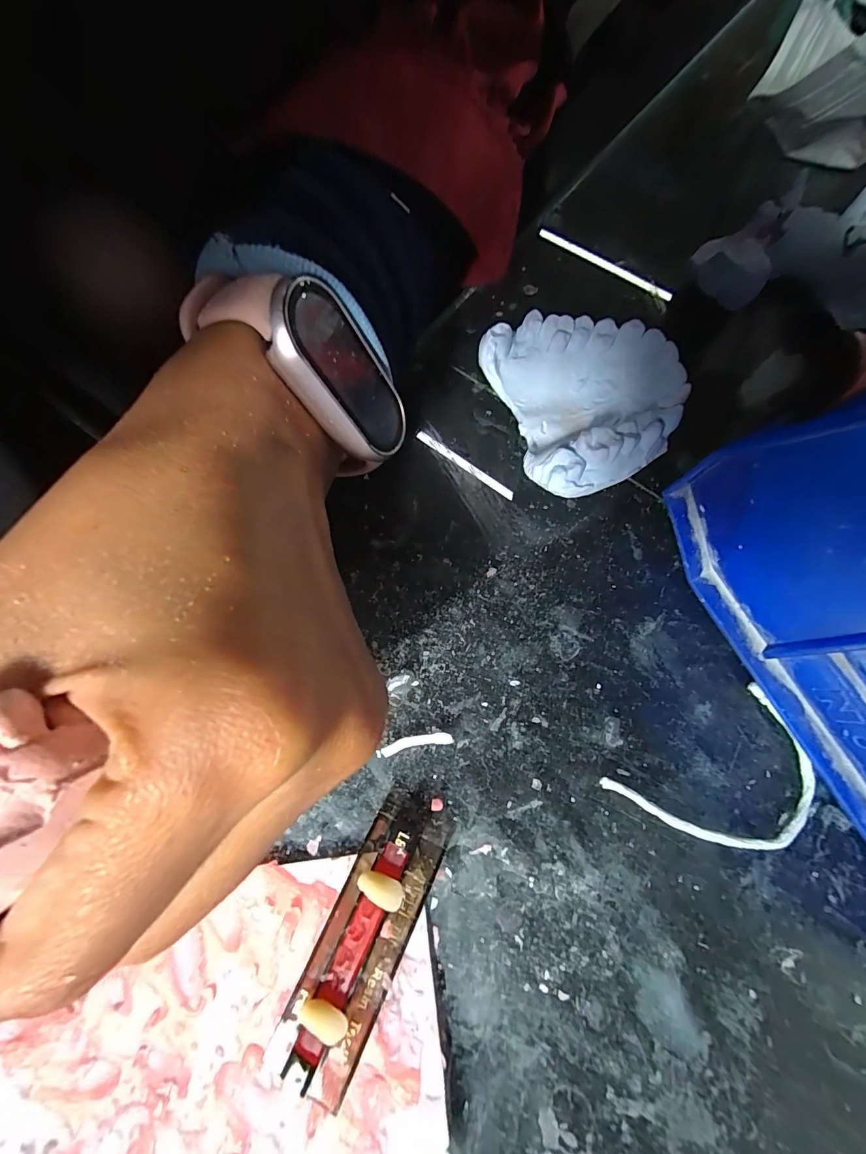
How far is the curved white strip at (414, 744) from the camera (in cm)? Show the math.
Endpoints: (377, 751), (452, 736)
True size ≈ 2.3 cm
Apparent size = sqrt((452 - 377)^2 + (751 - 736)^2) = 76 px
Focal length ≈ 420 px
Distance from the camera = focal length * true size / apparent size = 420 * 2.3 / 76 = 12.7 cm
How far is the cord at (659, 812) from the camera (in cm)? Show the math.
Endpoints: (601, 788), (760, 687)
True size ≈ 5.4 cm
Apparent size = sqrt((760 - 601)^2 + (788 - 687)^2) = 188 px
Distance from the camera = focal length * true size / apparent size = 420 * 5.4 / 188 = 12.1 cm
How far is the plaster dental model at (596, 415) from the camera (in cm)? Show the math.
Endpoints: (481, 370), (686, 372)
True size ≈ 7.1 cm
Apparent size = sqrt((686 - 481)^2 + (372 - 370)^2) = 205 px
Distance from the camera = focal length * true size / apparent size = 420 * 7.1 / 205 = 14.5 cm
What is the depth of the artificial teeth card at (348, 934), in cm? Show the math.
Endpoints: (424, 801), (301, 1097)
True size ≈ 8.4 cm
Apparent size = sqrt((424 - 301)^2 + (1097 - 801)^2) = 321 px
Distance from the camera = focal length * true size / apparent size = 420 * 8.4 / 321 = 11.0 cm
